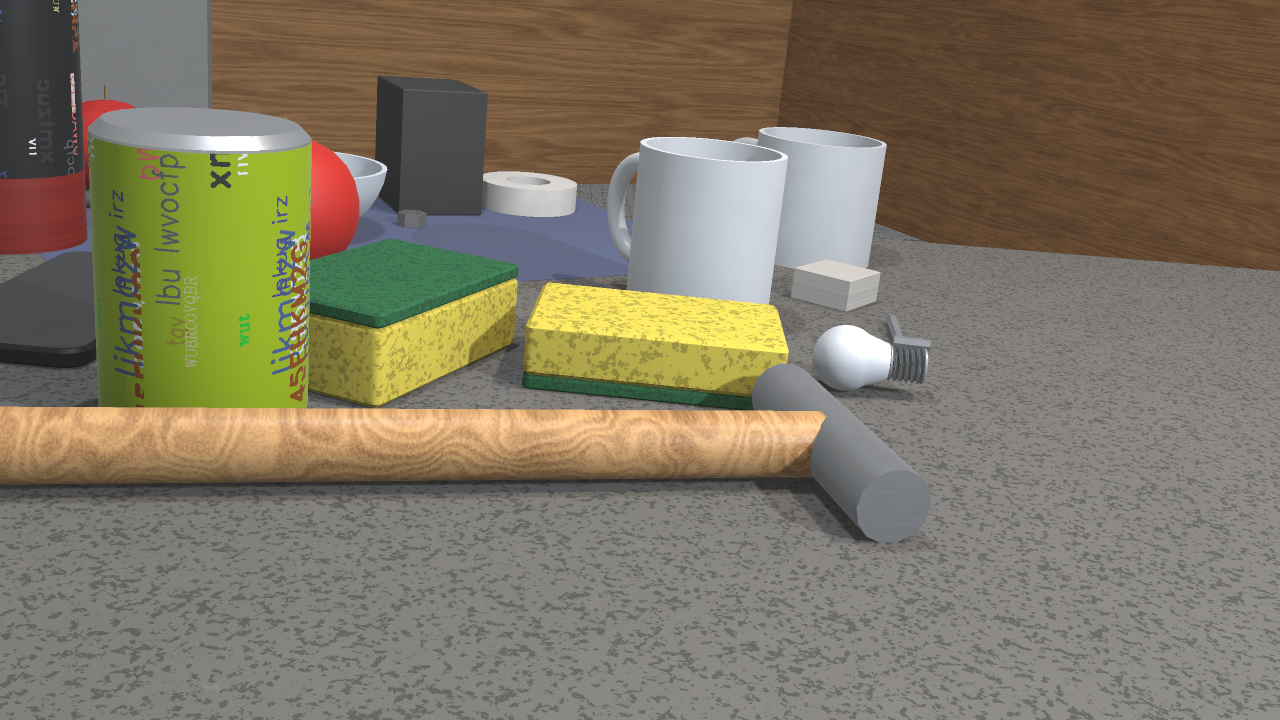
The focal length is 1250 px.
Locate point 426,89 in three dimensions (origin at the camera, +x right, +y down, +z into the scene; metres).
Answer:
(-0.140, -0.178, 0.820)

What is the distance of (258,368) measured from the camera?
438 millimetres

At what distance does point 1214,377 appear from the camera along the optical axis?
64.9 centimetres

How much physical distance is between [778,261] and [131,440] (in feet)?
1.595

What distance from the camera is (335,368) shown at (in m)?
0.494

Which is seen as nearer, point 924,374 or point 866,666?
point 866,666

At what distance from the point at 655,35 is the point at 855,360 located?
4.109m

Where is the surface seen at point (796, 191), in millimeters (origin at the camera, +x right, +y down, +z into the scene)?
(98, -106, 784)

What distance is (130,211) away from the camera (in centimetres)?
41.1

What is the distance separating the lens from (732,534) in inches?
16.30

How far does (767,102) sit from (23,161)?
4323mm

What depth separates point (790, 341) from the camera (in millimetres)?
638

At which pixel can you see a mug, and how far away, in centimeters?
[825, 194], 78.0 centimeters

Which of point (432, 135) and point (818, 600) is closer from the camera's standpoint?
point (818, 600)

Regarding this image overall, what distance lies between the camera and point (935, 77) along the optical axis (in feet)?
13.238

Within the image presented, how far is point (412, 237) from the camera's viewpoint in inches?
30.64

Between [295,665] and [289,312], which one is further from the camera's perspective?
[289,312]

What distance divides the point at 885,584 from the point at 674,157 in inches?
11.09
